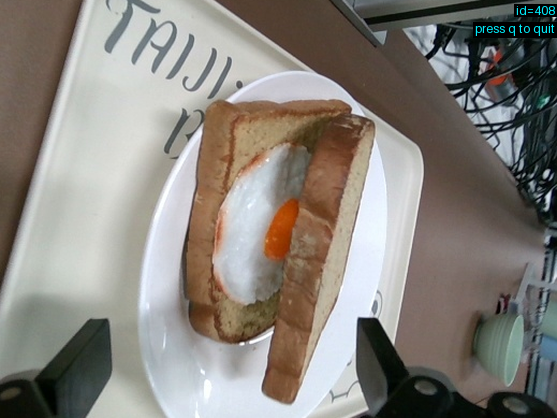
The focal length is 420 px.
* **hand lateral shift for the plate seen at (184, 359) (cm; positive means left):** 3.0
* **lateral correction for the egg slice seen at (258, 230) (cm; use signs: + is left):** -0.9
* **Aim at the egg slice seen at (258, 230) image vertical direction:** up
